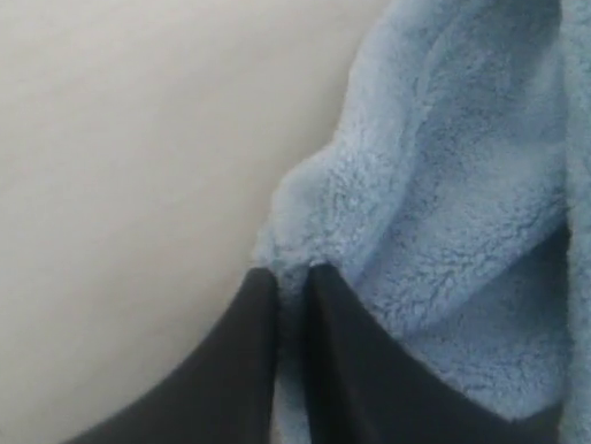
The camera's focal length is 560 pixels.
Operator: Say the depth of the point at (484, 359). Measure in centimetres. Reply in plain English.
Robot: Measured from the camera, the point at (484, 359) is 12.9 centimeters away.
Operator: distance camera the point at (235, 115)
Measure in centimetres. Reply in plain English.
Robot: Judging by eye, the point at (235, 115) is 12.8 centimeters from the camera.
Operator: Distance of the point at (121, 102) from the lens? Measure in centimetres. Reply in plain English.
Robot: The distance from the camera to the point at (121, 102) is 12.0 centimeters.
